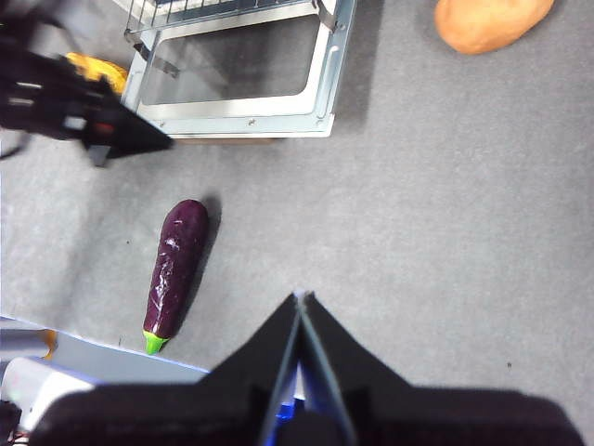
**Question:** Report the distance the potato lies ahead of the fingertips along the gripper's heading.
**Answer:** 10 inches.

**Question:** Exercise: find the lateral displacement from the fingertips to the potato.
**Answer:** 6 inches to the right.

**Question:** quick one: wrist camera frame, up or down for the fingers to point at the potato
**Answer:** Up.

